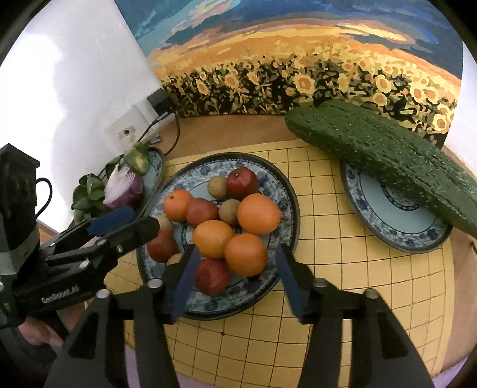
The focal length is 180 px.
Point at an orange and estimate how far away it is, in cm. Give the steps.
Location: (246, 252)
Edges: (234, 236), (258, 273)
Span in pixels = √((258 − 234)² + (273 − 236)²) = 44 px
Real span ≈ 3.3 cm
Depth = focal length × real span ÷ span in pixels = 180 × 3.3 ÷ 44 = 13.5 cm
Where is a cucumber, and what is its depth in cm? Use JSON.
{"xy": [390, 152], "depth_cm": 10.9}
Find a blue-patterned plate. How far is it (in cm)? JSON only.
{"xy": [242, 292], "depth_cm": 13.3}
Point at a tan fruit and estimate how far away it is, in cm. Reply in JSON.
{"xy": [227, 210], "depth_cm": 16.0}
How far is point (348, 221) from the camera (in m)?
0.143
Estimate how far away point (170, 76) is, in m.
0.271
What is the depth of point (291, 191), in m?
0.155
